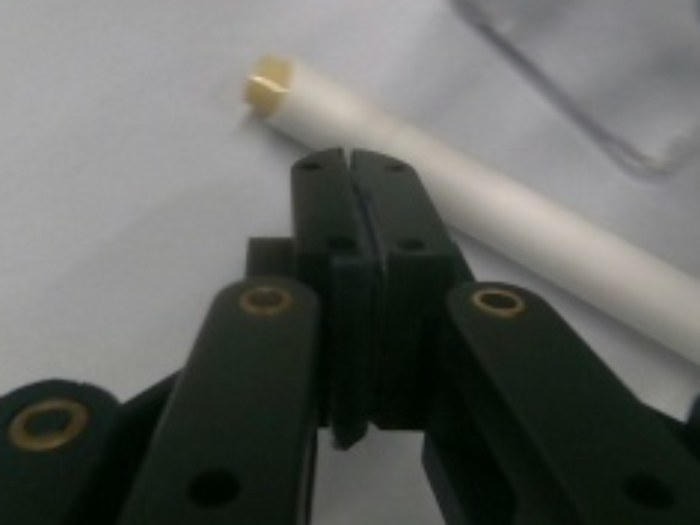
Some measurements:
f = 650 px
1. Camera-to-spot at <81, 108> range? [millimetres]
about 122 mm
2. Does the camera see the spot at <473, 473> at a greater distance than the spot at <31, 354>? Yes or no?
no
3. Depth of the spot at <511, 220> from the viewer? [millimetres]
about 115 mm
4. Looking at this photo, what's the depth of the spot at <111, 298>? [millimetres]
about 114 mm
5. dist the spot at <45, 188> to the spot at <511, 220>? [millimetres]
about 86 mm
6. What's the length of the vector from the spot at <31, 354> to the spot at <81, 108>? [millimetres]
about 48 mm
7. The spot at <606, 114> — depth? [millimetres]
about 130 mm
